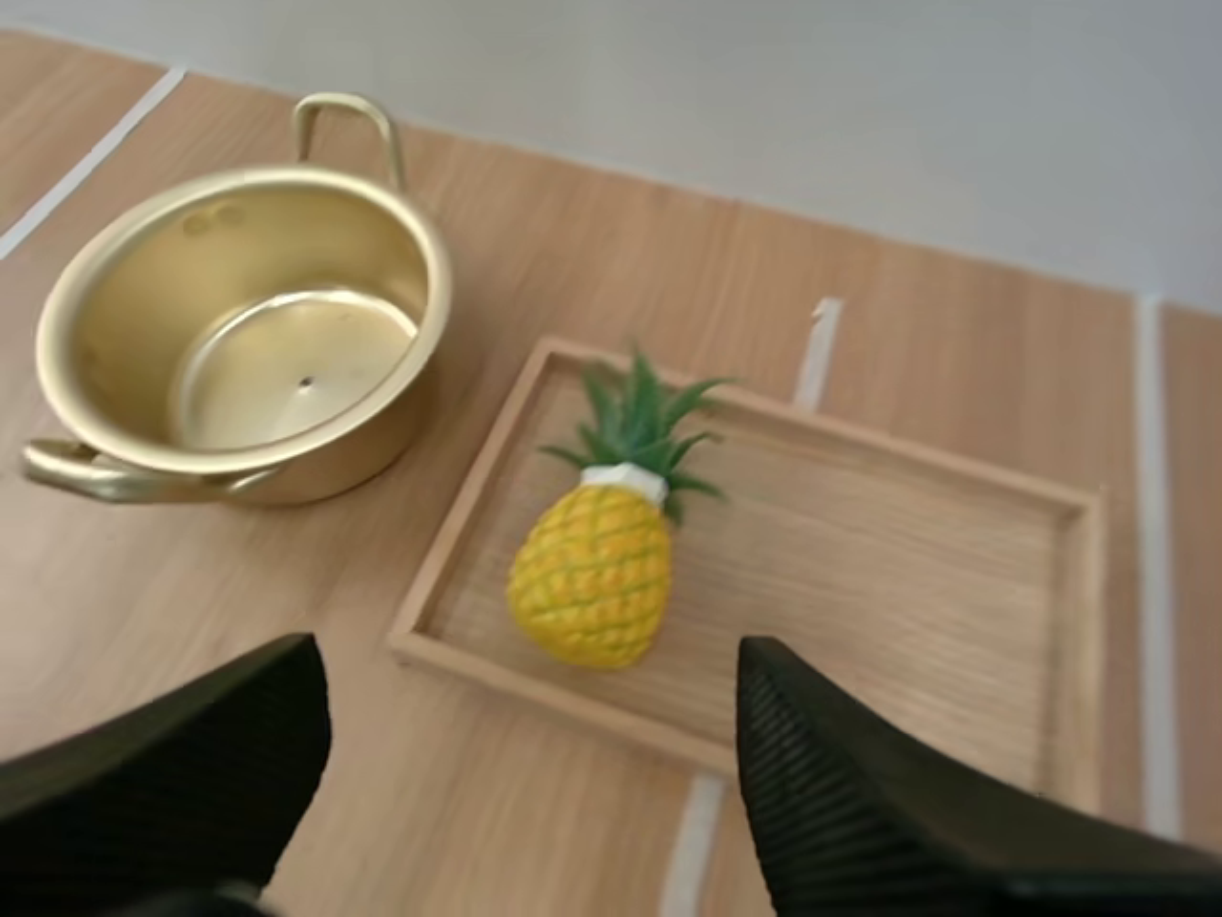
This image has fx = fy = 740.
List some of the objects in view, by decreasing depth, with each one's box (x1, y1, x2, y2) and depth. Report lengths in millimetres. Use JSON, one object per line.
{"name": "gold metal pot", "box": [23, 94, 451, 502], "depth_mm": 373}
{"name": "wooden tray", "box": [390, 340, 1104, 810], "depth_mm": 309}
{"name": "yellow toy pineapple", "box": [508, 353, 724, 669], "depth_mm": 251}

